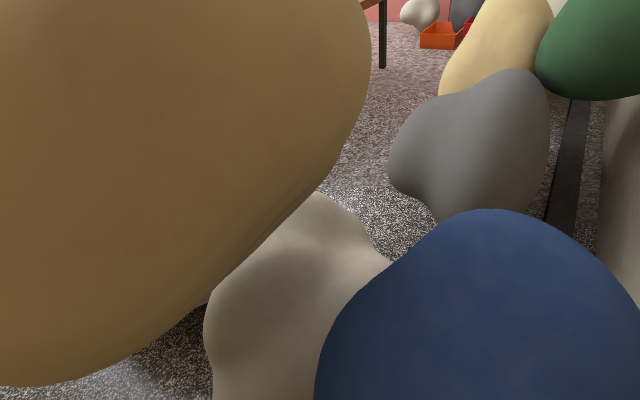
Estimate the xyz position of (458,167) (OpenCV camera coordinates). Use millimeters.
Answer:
(522, -122, 1278)

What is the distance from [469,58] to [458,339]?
5.925ft

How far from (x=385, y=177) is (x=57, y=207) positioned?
2.105 meters

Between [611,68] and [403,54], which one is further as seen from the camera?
[403,54]

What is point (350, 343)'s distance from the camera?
18.30 inches

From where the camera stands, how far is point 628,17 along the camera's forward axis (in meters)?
1.130

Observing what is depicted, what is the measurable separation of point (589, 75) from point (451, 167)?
0.701 meters

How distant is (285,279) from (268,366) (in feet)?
0.842

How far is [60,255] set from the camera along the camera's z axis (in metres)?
0.333

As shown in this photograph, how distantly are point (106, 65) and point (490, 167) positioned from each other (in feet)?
3.949

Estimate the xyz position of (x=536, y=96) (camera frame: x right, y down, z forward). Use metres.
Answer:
(0.870, -0.416, 1.363)

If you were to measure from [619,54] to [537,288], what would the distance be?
1.291 m

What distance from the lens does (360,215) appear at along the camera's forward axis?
2.036 metres

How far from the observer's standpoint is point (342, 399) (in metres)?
0.424

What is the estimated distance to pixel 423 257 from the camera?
53.1cm

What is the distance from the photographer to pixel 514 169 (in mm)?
1245

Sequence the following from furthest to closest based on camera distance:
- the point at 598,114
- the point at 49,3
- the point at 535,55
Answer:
the point at 598,114 → the point at 535,55 → the point at 49,3

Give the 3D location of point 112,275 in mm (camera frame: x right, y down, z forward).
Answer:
(-219, 80, 358)

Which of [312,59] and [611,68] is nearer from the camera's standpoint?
[312,59]

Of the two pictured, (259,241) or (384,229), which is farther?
(384,229)

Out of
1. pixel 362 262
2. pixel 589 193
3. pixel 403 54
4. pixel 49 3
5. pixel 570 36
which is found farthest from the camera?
pixel 403 54

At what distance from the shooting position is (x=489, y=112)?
129.2 cm

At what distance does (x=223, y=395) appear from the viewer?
1.021m
